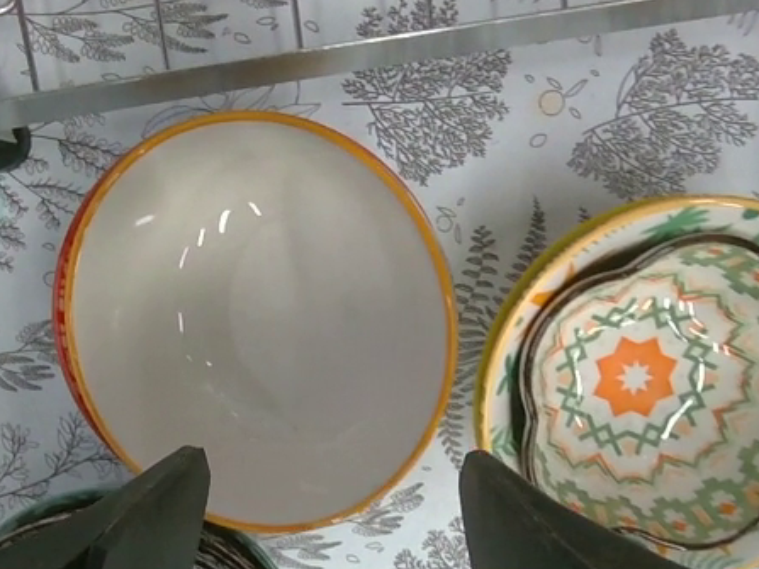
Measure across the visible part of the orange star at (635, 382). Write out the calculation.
True size ~ 2.5 cm
Endpoints: (635, 342), (635, 411)
Apparent size = 411 - 342 = 69 px
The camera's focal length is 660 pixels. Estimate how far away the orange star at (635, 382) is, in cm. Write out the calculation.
Depth = focal length * true size / apparent size = 660 * 2.5 / 69 = 23.9 cm
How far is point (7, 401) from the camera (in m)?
0.251
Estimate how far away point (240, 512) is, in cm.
18.6
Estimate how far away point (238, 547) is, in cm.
19.6
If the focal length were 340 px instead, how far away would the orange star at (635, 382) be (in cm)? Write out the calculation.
Depth = focal length * true size / apparent size = 340 * 2.5 / 69 = 12.3 cm
